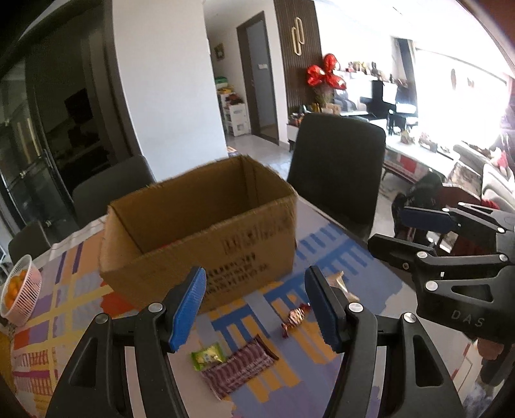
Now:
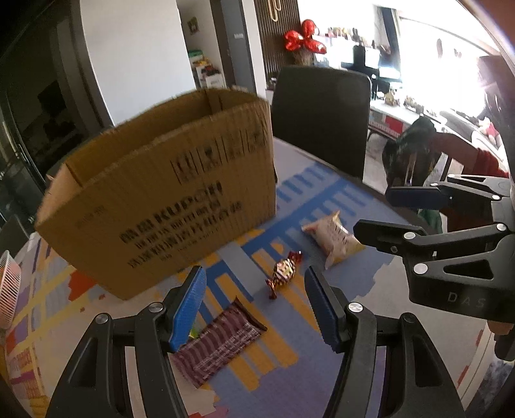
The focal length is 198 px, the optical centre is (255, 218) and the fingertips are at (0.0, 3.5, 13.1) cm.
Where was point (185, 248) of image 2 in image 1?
[220, 294]
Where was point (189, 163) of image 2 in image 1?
[235, 242]
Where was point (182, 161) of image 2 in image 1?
[230, 241]
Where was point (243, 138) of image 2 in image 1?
[276, 224]
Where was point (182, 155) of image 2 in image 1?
[231, 236]
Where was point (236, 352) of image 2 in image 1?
[254, 374]
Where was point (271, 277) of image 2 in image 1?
[285, 321]
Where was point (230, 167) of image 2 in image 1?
[264, 243]
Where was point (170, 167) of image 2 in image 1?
[220, 244]
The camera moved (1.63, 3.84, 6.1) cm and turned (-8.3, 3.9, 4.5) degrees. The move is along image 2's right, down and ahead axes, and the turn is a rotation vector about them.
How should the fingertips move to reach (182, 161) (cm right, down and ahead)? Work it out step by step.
Match in image 1: (230, 241)
Lens distortion: small
Without the rotation = (230, 241) rotated by (8.3, -3.9, -4.5) degrees = (217, 215)
Parallax in y = 215 − 161 = 54 px
Pixels from centre = 215 − 218 = -3 px
Depth = (focal length × move down − pixels from centre × move ahead) ÷ parallax = (198 × 3.84 − (-3) × 6.1) ÷ 54 = (760.32 − (-18.3)) ÷ 54 = 778.62 ÷ 54 = 14.4 cm
Right of the camera ≈ -5.8 cm
Down from the camera ≈ -4.5 cm
From the fingertips = (right, down, depth) − fingertips = (-5.8, -4.5, 14.4) − (0.0, 3.5, 13.1) = (-5.8, -8.0, 1.3) cm
If I closed now, would that point be between the fingertips? no
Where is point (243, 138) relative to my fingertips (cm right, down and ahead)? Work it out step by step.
Match in image 1: (276, 224)
Lens distortion: too large to triangulate
Depth ≈ 15.2 cm
Right of the camera ≈ -0.9 cm
Down from the camera ≈ -6.5 cm
From the fingertips = (right, down, depth) − fingertips = (-0.9, -6.5, 15.2) − (0.0, 3.5, 13.1) = (-0.9, -10.0, 2.1) cm
If I closed now, would that point be between the fingertips? no
